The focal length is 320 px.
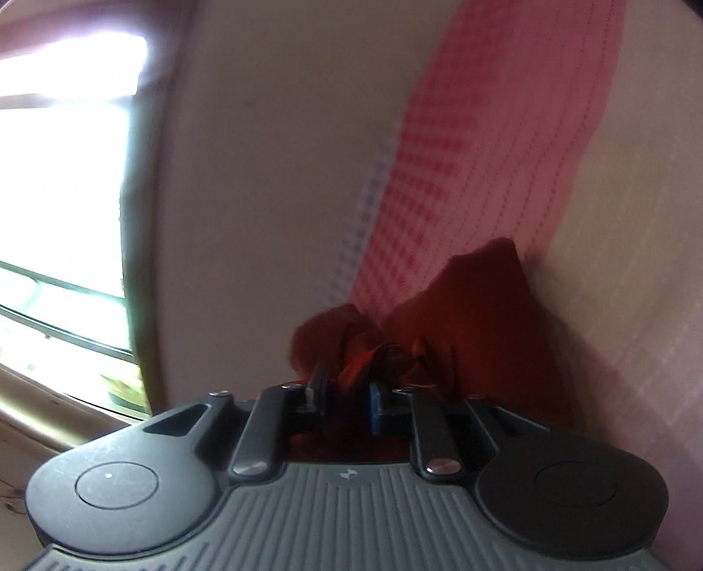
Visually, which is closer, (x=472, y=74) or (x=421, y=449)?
(x=421, y=449)

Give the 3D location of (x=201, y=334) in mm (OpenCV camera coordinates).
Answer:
(-303, 78, 639)

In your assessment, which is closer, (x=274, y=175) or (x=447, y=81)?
(x=447, y=81)

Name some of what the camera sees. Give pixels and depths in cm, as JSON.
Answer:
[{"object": "sheet", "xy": [461, 145], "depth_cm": 28.3}]

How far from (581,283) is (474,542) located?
160 millimetres

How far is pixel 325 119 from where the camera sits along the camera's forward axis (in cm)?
42.1

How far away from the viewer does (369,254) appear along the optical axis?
1.632ft

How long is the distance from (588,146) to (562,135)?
1.10 inches

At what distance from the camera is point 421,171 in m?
0.363

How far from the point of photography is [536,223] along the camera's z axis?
182 millimetres

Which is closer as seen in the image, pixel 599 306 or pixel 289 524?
pixel 289 524

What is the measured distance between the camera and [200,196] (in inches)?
18.73

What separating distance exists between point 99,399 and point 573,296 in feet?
4.231

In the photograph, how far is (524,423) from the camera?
0.229ft

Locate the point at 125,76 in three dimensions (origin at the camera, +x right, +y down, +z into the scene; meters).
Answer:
(-0.356, -0.363, 0.339)

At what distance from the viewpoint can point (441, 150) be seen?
321 millimetres

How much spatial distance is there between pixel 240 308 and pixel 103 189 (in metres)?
0.372

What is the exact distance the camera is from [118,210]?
45.3cm
